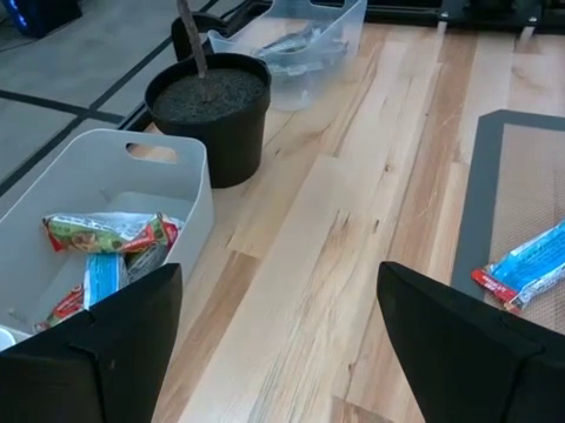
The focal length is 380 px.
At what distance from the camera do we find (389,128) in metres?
0.449

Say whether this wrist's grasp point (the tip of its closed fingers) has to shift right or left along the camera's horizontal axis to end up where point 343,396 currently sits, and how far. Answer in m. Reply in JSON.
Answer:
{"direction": "right", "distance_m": 0.041}

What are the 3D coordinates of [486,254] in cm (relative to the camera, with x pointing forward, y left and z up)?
(33.3, -16.9, -3.6)

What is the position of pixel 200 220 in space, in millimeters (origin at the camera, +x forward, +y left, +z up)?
(328, 72, -8)

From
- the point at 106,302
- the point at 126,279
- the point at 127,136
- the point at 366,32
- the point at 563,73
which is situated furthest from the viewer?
the point at 366,32

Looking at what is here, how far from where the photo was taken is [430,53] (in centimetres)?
54.8

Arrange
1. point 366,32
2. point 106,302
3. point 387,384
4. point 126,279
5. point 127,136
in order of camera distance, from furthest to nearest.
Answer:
point 366,32, point 127,136, point 126,279, point 387,384, point 106,302

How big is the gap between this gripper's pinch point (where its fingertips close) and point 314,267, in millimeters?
229

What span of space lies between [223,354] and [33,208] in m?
0.204

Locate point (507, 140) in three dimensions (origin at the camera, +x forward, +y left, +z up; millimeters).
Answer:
(422, -235, 75)

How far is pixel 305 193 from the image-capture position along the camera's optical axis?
0.393 metres

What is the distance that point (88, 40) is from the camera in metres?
2.686

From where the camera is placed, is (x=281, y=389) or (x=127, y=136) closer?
(x=281, y=389)

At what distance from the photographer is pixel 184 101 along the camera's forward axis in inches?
14.67

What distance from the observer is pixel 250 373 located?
278mm

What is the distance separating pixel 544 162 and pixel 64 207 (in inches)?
18.42

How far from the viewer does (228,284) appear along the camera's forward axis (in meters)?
0.328

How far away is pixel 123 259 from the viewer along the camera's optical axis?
0.312 metres

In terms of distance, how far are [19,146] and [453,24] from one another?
210.2 centimetres

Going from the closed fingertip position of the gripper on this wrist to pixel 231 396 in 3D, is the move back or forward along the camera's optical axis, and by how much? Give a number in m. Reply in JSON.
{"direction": "forward", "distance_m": 0.158}

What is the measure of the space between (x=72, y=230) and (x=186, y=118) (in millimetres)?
145

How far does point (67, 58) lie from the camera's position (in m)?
2.527

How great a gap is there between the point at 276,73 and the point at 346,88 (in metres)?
0.097

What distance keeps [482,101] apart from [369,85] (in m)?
0.133

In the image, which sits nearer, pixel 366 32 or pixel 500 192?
pixel 500 192

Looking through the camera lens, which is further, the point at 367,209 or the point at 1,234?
the point at 367,209

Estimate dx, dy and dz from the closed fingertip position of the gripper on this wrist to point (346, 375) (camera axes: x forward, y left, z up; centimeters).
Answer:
(16.5, -4.5, -9.7)
